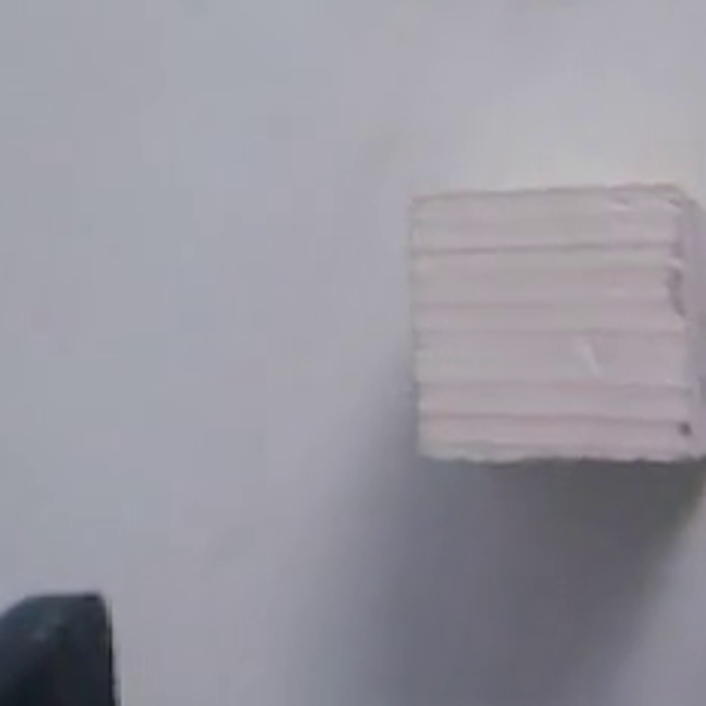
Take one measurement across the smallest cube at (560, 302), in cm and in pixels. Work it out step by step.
Real span ≈ 4.8 cm
Edge pixels: (557, 188), (565, 457)
Span in the image = √((565 - 557)² + (457 - 188)²) = 269 px
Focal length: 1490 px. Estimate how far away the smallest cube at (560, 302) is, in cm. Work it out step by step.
Distance = focal length × real span / span in the image = 1490 × 4.8 / 269 = 26.6 cm
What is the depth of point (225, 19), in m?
0.34
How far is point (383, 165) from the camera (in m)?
0.33
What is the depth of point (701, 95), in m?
0.31
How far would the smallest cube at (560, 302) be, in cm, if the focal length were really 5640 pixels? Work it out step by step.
Distance = focal length × real span / span in the image = 5640 × 4.8 / 269 = 100.6 cm
